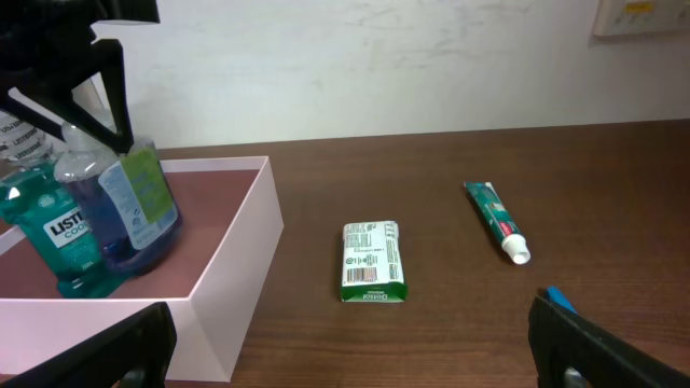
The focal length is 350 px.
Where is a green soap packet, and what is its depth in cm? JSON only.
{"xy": [372, 283], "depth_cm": 29.1}
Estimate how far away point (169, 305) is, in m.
0.206
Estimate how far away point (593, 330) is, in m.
0.071
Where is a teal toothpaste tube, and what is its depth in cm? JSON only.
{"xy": [501, 224], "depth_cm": 35.1}
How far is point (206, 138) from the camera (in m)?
0.646
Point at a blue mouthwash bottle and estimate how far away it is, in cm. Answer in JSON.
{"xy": [115, 184], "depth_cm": 29.3}
